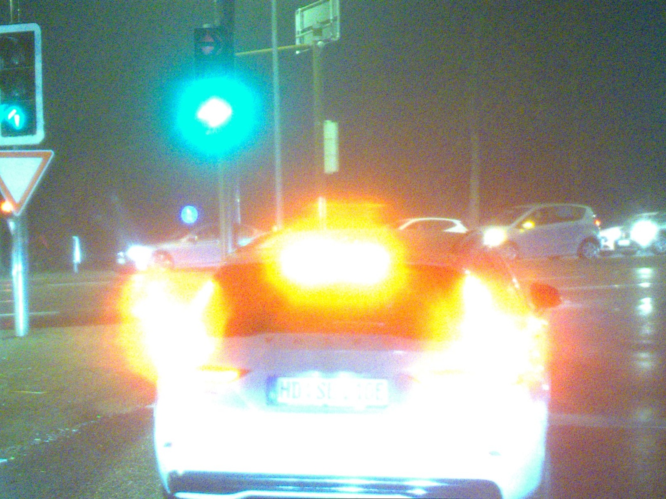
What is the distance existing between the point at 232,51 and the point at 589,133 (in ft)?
105

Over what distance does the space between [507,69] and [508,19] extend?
75.8 inches

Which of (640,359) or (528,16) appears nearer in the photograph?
(640,359)

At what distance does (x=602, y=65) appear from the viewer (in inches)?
2535

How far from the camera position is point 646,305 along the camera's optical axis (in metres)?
21.7

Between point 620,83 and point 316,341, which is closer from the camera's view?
point 316,341

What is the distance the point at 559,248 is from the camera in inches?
1468

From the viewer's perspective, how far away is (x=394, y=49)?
64.5m

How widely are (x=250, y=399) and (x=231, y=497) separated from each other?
0.42 meters

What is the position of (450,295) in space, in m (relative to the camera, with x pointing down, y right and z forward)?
(0.19, 0.50, 6.04)

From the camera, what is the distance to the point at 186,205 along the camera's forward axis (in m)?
51.4

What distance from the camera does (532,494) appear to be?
19.8ft

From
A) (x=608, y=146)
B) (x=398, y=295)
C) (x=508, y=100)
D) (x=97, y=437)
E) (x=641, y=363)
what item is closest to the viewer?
(x=398, y=295)

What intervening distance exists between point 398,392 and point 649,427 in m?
4.83

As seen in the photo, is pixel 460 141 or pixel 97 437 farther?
pixel 460 141

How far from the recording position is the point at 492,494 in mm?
5871

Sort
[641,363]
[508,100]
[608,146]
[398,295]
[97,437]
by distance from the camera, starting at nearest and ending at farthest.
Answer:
1. [398,295]
2. [97,437]
3. [641,363]
4. [508,100]
5. [608,146]

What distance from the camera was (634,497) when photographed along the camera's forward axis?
782cm

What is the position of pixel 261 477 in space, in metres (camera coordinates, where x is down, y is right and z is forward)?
(0.95, -0.30, 5.98)

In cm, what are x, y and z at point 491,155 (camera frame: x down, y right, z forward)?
(-343, 583, 5244)

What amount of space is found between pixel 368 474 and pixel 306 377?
0.48m

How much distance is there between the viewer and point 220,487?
6054 millimetres

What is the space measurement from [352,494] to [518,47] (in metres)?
49.3
